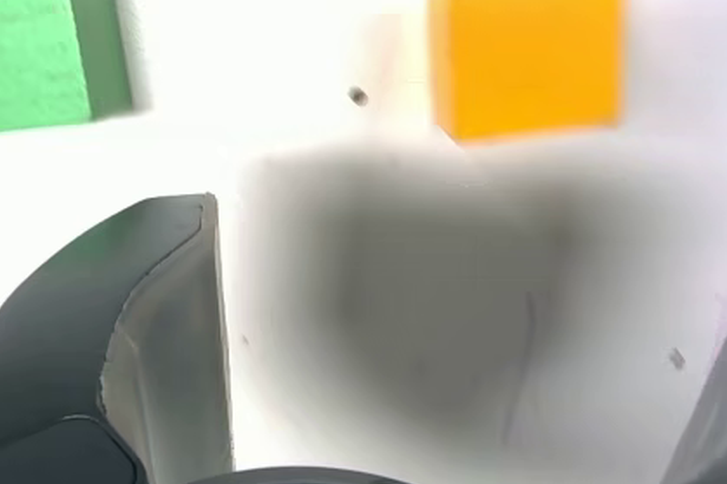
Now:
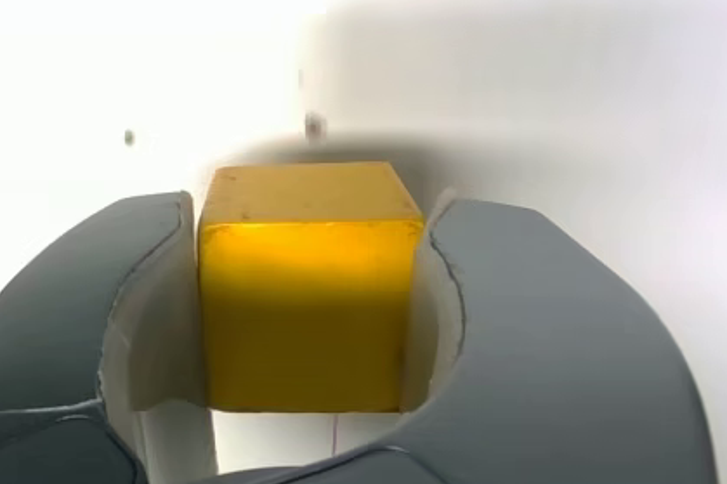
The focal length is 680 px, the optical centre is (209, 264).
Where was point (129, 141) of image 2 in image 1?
[357, 98]
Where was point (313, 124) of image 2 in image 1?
hidden
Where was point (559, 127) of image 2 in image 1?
out of view
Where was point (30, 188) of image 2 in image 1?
[247, 137]
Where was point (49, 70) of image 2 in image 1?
[287, 23]
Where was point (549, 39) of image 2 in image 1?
out of view
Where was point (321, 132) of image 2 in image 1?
hidden
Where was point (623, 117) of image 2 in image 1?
out of view
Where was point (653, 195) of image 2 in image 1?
out of view
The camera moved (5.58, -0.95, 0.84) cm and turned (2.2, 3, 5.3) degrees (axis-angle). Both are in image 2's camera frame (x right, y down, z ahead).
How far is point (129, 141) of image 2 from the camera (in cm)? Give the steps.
In image 1: (357, 98)
Lens distortion: small
Without the rotation = (357, 98) rotated by (-2.2, -3, -5.3) degrees = (305, 116)
Shift in x = 305 - 129 = 176 px
Pixels from centre = 305 - 209 = 96 px
Depth = (focal length * move right - pixels from centre * move ahead) / shift = (680 * 5.58 - 96 * 0.84) / 176 = (3794.4 - 80.64) / 176 = 3713.76 / 176 = 21.1 cm
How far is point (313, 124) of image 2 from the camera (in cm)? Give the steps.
In image 1: hidden, so can't triangulate
Estimated depth: about 20.7 cm
